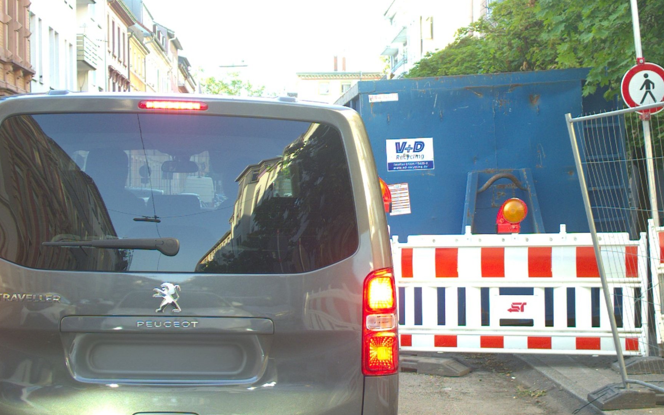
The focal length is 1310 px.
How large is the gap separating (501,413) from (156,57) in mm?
72485

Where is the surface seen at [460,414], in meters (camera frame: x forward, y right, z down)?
(9.11, 0.90, 1.43)

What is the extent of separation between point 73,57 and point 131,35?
2083 cm

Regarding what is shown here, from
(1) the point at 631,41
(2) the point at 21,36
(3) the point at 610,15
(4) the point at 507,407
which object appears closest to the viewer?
(4) the point at 507,407

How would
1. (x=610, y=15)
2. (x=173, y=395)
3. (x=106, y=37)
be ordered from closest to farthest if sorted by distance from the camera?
1. (x=173, y=395)
2. (x=610, y=15)
3. (x=106, y=37)

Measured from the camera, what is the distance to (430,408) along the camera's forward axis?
9.32m

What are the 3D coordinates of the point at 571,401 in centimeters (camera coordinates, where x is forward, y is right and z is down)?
(973, 178, 144)

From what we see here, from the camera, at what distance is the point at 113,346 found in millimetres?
4760

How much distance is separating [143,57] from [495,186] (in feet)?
205

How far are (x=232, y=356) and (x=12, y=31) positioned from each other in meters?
31.0

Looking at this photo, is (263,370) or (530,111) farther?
(530,111)

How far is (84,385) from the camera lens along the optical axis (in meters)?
4.78

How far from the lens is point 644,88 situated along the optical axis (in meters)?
10.4

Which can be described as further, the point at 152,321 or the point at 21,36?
the point at 21,36

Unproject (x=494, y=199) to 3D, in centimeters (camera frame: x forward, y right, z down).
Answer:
(1233, 154, -8)

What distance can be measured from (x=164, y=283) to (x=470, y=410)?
4951mm

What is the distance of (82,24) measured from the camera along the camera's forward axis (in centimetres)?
4838

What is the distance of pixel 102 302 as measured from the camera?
15.6ft

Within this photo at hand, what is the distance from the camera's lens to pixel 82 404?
4.75m

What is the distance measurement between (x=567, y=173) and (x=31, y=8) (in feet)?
91.2

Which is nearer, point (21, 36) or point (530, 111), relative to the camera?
point (530, 111)

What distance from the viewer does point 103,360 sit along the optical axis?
4768 mm

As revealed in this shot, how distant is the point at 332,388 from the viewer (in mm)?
4864
